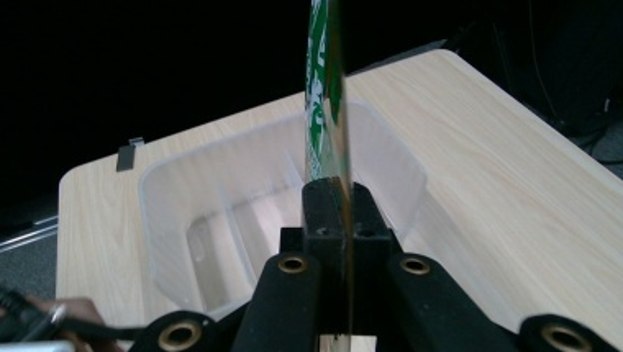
If you measured from the camera, would the surface at (207, 212) or the surface at (620, 2) be closer?
1. the surface at (207, 212)
2. the surface at (620, 2)
-> 1
What is the depth separation between the surface at (184, 280) and the surface at (468, 135), the farther of the two?
1. 13.2 centimetres
2. 27.2 centimetres
3. 9.2 centimetres
4. 19.0 centimetres
-> 1
Quick one: depth of the surface at (77, 292)?
1. 58.0 centimetres
2. 34.9 centimetres
-> 2
The surface at (613, 153) is how far from the camera?
1. 131.0 centimetres
2. 64.4 centimetres
-> 1
Give me the depth of the surface at (302, 143).
1. 61.7 centimetres
2. 98.3 centimetres
3. 156.4 centimetres
4. 38.8 centimetres
-> 4
How far off is the surface at (620, 2) from the surface at (184, 280)?
1. 43.6 centimetres
2. 128.5 centimetres
3. 74.8 centimetres
-> 2
